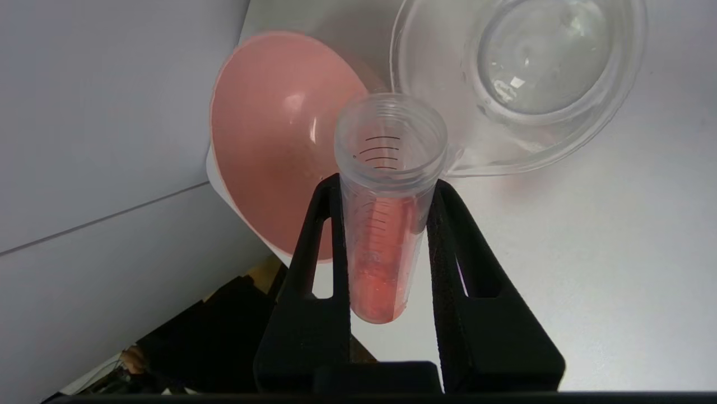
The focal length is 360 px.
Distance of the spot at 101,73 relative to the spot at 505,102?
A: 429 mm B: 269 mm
B

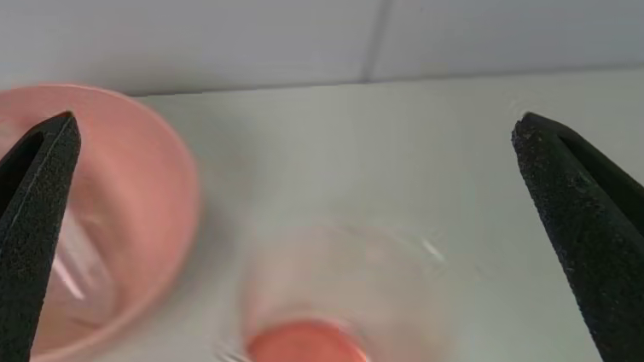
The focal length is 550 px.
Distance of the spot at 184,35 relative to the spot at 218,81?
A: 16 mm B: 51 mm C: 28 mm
B

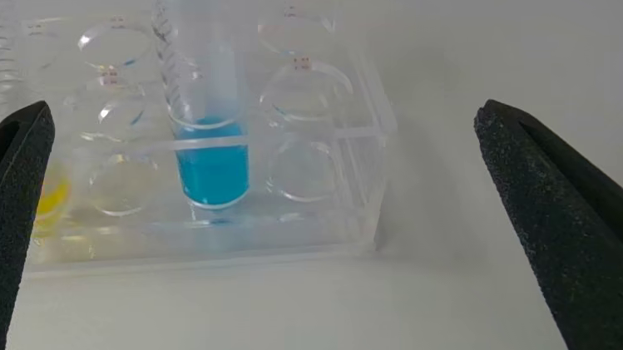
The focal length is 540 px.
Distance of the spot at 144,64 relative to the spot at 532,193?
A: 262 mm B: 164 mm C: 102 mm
A

